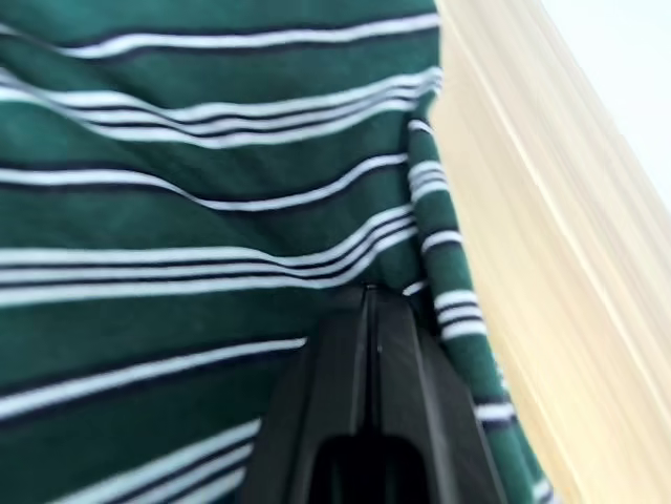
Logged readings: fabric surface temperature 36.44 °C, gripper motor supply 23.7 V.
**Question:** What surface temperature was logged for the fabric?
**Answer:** The logged surface temperature of the fabric was 36.44 °C.

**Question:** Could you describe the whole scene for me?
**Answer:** A dark green fabric with white and dark stripes fills much of the view, with a folded edge running down its right side. A black gripper reaches in from the bottom, its tips against the fabric. To the right is a pale, wood-like surface, with a plain white area in the upper corner.

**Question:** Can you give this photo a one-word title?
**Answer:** Stripes

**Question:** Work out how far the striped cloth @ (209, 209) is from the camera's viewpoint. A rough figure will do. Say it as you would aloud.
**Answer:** four inches

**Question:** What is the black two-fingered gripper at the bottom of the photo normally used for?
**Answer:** Grasping and holding objects

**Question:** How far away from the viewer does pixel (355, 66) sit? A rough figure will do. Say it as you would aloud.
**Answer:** four inches

